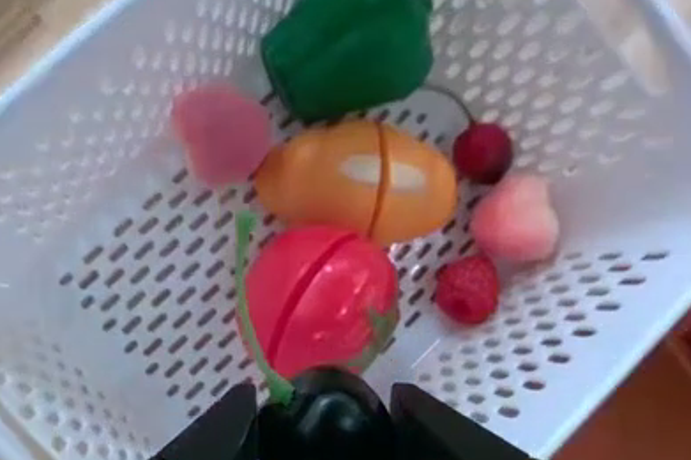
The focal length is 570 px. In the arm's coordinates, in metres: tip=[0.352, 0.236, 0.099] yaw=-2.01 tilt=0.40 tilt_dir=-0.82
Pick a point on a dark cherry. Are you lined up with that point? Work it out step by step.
Dark cherry: at (326, 434)
Spot straight below the gripper: (333, 414)
Gap right in the picture: about -0.005 m
Gap up in the picture: about -0.002 m
Picture right, in the arm's axes = (cos(yaw), sin(yaw)) = (cos(-2.01), sin(-2.01)) = (-0.425, -0.905)
Picture up, in the arm's axes = (-sin(yaw), cos(yaw)) = (0.905, -0.425)
Move = gap right * picture right + gap up * picture up = -0.005 * (-0.425, -0.905) + (-0.002) * (0.905, -0.425) = (0.000, 0.005) m
Target = tip + move = (0.352, 0.236) + (0.000, 0.005) = (0.352, 0.241) m
Length of the move = sqrt(0.000^2 + 0.005^2) = 0.005 m
Lined up (within 0.02 m)? 0.005 < 0.02, so yes
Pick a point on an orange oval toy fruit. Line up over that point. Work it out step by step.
Orange oval toy fruit: at (354, 177)
Spot straight below the gripper: (333, 414)
Gap right in the picture: about 0.023 m
Gap up in the picture: about 0.063 m
Picture right, in the arm's axes = (cos(yaw), sin(yaw)) = (cos(-2.01), sin(-2.01)) = (-0.425, -0.905)
Picture up, in the arm's axes = (-sin(yaw), cos(yaw)) = (0.905, -0.425)
Move = gap right * picture right + gap up * picture up = 0.023 * (-0.425, -0.905) + 0.063 * (0.905, -0.425) = (0.047, -0.048) m
Target = tip + move = (0.352, 0.236) + (0.047, -0.048) = (0.399, 0.188) m
Length of the move = sqrt(0.047^2 + (-0.048)^2) = 0.067 m
Lined up before moving (within 0.02 m)? 0.067 >= 0.02, so no
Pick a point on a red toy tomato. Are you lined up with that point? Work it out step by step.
Red toy tomato: at (322, 285)
Spot straight below the gripper: (333, 414)
Gap right in the picture: about 0.010 m
Gap up in the picture: about 0.028 m
Picture right, in the arm's axes = (cos(yaw), sin(yaw)) = (cos(-2.01), sin(-2.01)) = (-0.425, -0.905)
Picture up, in the arm's axes = (-sin(yaw), cos(yaw)) = (0.905, -0.425)
Move = gap right * picture right + gap up * picture up = 0.010 * (-0.425, -0.905) + 0.028 * (0.905, -0.425) = (0.021, -0.021) m
Target = tip + move = (0.352, 0.236) + (0.021, -0.021) = (0.373, 0.215) m
Length of the move = sqrt(0.021^2 + (-0.021)^2) = 0.030 m
Lined up (within 0.02 m)? 0.030 >= 0.02, so no
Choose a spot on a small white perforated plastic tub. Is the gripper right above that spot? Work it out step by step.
Small white perforated plastic tub: at (48, 282)
Spot straight below the gripper: (333, 414)
Gap right in the picture: about -0.077 m
Gap up in the picture: about 0.032 m
Picture right, in the arm's axes = (cos(yaw), sin(yaw)) = (cos(-2.01), sin(-2.01)) = (-0.425, -0.905)
Picture up, in the arm's axes = (-sin(yaw), cos(yaw)) = (0.905, -0.425)
Move = gap right * picture right + gap up * picture up = -0.077 * (-0.425, -0.905) + 0.032 * (0.905, -0.425) = (0.062, 0.056) m
Target = tip + move = (0.352, 0.236) + (0.062, 0.056) = (0.414, 0.292) m
Length of the move = sqrt(0.062^2 + 0.056^2) = 0.084 m
Lined up (within 0.02 m)? 0.084 >= 0.02, so no
